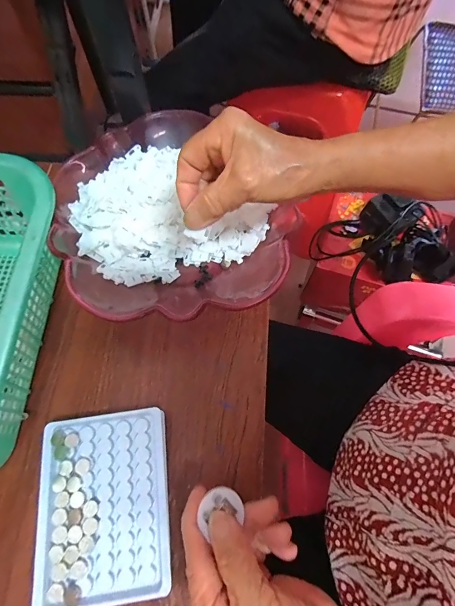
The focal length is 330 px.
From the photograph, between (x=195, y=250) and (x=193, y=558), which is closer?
(x=193, y=558)

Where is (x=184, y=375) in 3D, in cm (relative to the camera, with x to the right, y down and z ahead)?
(-4.2, 7.1, 32.2)

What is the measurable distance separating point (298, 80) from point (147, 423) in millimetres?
619

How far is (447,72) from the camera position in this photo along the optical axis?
83.6 centimetres

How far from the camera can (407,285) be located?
1.284 ft

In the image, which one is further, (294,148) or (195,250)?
(195,250)

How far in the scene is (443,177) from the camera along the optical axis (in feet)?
0.864

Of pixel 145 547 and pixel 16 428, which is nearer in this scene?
pixel 145 547

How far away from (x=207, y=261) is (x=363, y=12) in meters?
0.439

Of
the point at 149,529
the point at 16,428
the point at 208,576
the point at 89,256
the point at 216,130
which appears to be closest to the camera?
the point at 208,576

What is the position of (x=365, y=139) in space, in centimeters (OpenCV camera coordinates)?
(10.4, -12.3, 24.7)

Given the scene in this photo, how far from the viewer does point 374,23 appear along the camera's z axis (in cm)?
48.1

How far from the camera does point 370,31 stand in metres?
0.489

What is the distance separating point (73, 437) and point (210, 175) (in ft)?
0.814

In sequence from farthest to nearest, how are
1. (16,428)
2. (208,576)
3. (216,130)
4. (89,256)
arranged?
(89,256) → (16,428) → (216,130) → (208,576)

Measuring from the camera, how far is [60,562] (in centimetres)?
24.0

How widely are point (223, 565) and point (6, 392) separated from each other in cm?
20.8

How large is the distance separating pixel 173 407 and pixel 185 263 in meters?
0.149

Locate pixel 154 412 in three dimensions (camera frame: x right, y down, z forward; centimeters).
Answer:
(-6.4, 9.6, 28.8)

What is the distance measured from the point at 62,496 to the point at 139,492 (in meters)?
0.059

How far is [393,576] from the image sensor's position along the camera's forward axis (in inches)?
9.85

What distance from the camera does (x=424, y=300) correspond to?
383 mm

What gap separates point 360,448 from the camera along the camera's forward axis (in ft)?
1.117
